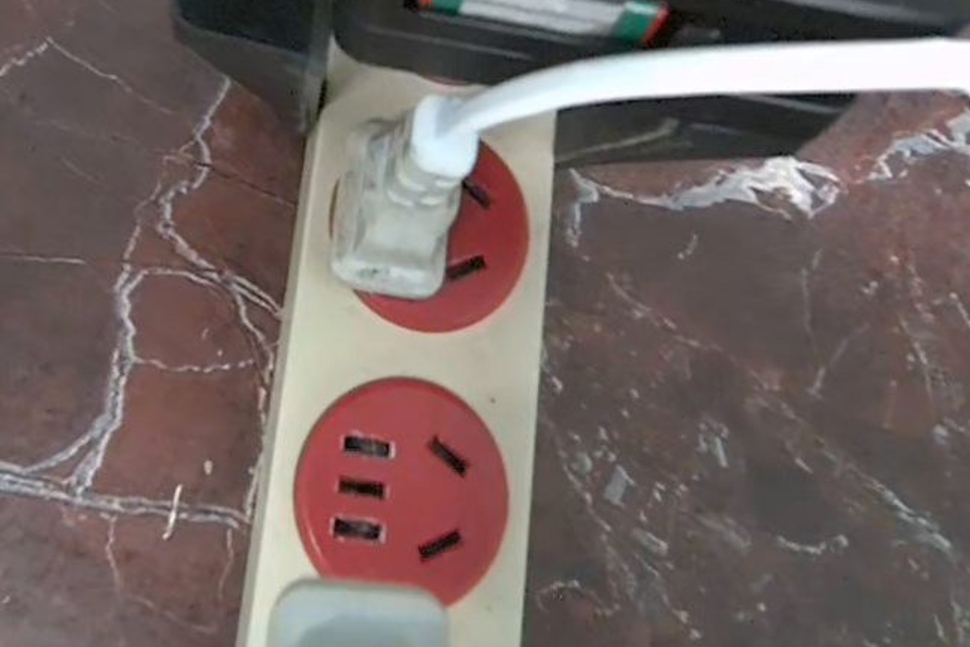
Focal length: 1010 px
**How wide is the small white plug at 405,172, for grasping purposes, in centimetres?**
Looks like 2.0 centimetres.

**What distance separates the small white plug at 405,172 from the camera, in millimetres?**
Approximately 155 millimetres.

